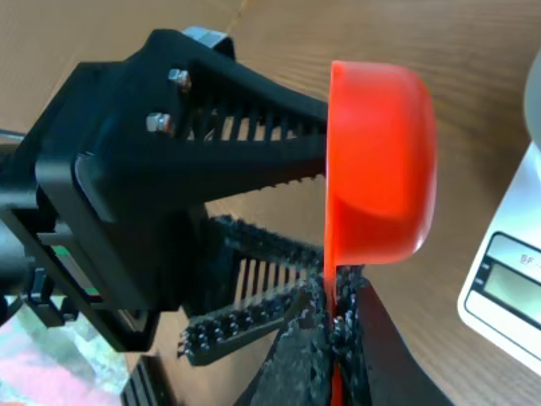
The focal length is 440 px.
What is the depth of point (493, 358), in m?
0.267
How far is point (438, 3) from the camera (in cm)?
44.3
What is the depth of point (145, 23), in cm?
79.7
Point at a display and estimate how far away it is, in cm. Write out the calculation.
Location: (524, 294)
Endpoints: (521, 312), (536, 284)
Size in the image = √((536 - 521)² + (312 - 284)²) = 32 px
Physical size ≈ 1.9 cm
Distance = focal length × physical size / size in the image = 440 × 1.9 / 32 = 26.1 cm
